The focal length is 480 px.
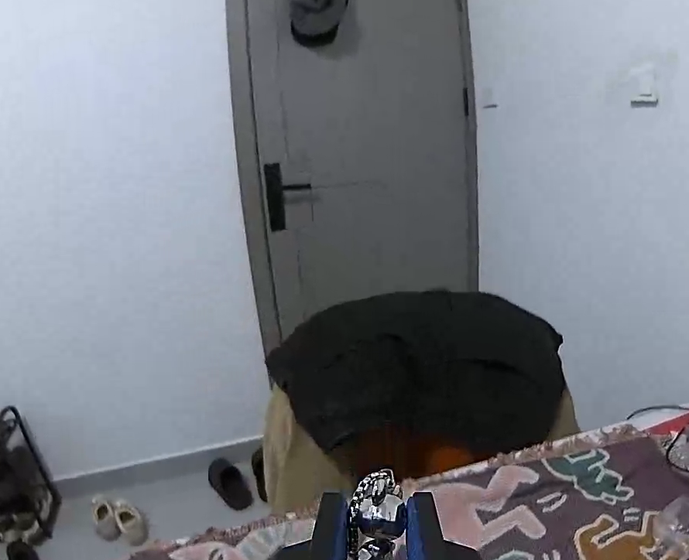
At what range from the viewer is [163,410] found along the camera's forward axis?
67.10 inches

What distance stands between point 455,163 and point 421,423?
1318mm

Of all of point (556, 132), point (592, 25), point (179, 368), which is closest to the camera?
point (592, 25)

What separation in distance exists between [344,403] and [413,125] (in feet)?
4.329

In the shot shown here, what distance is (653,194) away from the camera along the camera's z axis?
3.264ft

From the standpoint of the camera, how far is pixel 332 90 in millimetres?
1602

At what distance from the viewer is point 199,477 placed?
1737mm

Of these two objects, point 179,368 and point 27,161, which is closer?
point 27,161

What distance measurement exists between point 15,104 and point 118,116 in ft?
1.328

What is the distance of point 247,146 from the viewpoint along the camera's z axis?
1.571m

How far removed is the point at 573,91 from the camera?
1210 millimetres

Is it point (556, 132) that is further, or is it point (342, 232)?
point (342, 232)

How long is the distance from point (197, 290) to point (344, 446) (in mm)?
1127

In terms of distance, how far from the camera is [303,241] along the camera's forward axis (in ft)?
5.604

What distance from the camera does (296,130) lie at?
1605mm

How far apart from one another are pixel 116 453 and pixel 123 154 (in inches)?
45.16

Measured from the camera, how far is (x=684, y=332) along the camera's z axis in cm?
93.5

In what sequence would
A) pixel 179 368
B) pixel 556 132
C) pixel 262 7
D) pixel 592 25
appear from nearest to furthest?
pixel 592 25, pixel 556 132, pixel 262 7, pixel 179 368

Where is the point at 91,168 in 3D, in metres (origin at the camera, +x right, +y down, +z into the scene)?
(-0.851, -0.420, 1.438)

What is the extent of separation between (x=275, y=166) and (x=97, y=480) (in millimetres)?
1425

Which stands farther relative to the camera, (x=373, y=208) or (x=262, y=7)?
(x=373, y=208)

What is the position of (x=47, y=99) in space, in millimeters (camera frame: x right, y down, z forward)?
(-1003, -677, 1327)

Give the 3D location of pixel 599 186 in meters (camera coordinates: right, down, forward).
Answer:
(0.697, -0.292, 1.185)
